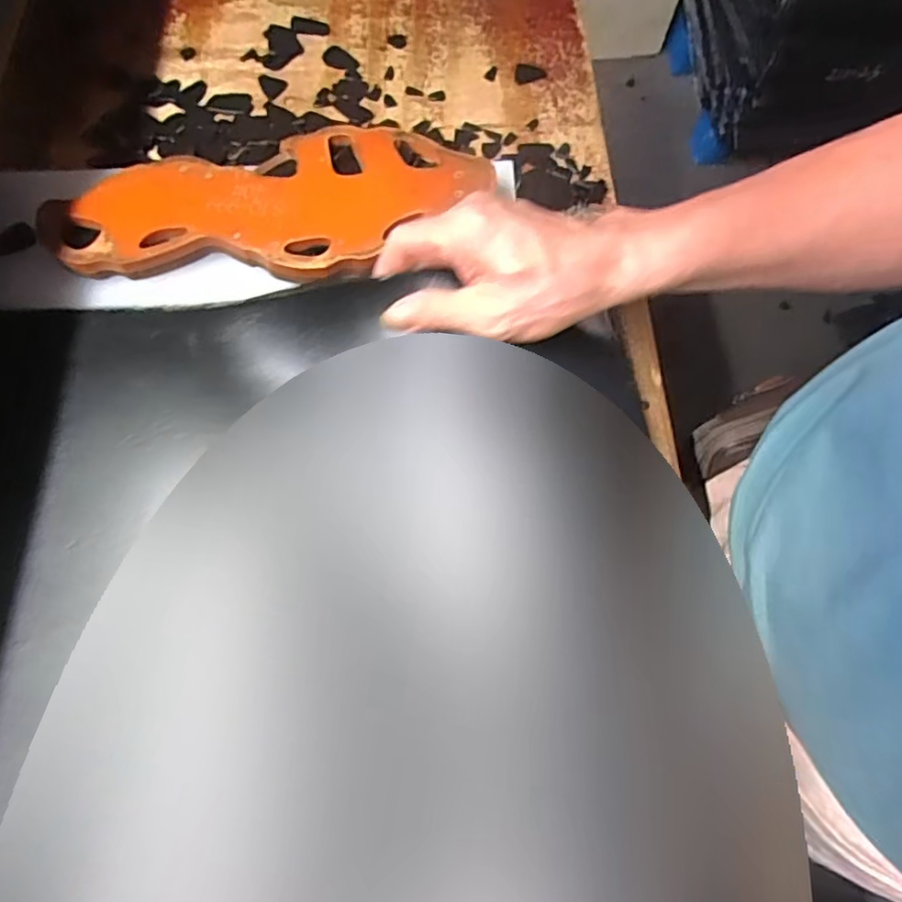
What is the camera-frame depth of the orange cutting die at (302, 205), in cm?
41.7
